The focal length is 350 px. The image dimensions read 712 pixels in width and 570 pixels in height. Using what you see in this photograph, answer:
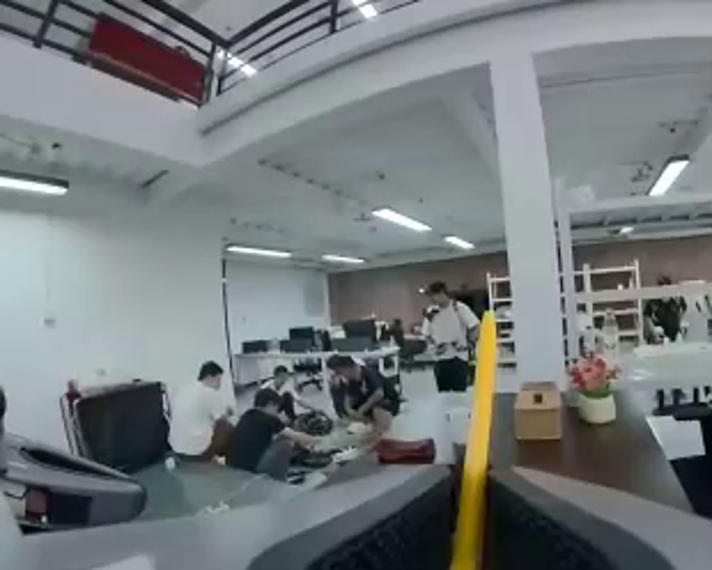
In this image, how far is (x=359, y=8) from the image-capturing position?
213.3 cm

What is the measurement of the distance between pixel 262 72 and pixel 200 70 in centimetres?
122.0

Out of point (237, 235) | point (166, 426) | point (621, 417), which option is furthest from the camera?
point (237, 235)

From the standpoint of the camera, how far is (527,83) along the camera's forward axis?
1305mm

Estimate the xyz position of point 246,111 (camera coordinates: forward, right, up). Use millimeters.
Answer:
(2370, -795, 1170)

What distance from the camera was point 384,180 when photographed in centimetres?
364.8

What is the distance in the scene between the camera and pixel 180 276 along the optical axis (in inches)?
151.74

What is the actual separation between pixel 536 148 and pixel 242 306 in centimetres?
476.5

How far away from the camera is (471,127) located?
2221 mm

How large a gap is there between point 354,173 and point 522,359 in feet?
8.781

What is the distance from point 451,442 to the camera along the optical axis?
87.4 centimetres

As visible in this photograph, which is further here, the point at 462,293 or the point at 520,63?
the point at 462,293

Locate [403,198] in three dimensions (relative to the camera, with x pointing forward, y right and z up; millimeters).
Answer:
(4184, 538, 1050)

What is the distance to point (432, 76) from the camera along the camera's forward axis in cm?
157.5

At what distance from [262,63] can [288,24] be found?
1.278ft

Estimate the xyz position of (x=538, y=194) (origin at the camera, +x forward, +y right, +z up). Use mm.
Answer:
(1285, 737, 396)

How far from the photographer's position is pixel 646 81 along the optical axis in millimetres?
1513

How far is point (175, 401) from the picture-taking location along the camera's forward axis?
2846 millimetres

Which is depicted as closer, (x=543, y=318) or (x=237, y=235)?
(x=543, y=318)

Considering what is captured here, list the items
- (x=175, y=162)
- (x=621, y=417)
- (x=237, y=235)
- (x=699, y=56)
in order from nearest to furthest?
(x=621, y=417) → (x=699, y=56) → (x=175, y=162) → (x=237, y=235)

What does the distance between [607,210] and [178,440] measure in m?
3.390

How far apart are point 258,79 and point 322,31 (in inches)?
26.70

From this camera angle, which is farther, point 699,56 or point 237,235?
point 237,235
